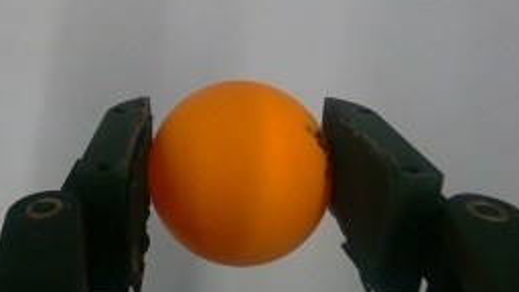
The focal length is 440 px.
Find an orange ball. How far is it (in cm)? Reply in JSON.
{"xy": [238, 181], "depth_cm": 7.3}
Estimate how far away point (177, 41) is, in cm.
26.0
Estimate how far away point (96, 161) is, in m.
0.07
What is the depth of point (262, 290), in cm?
23.2
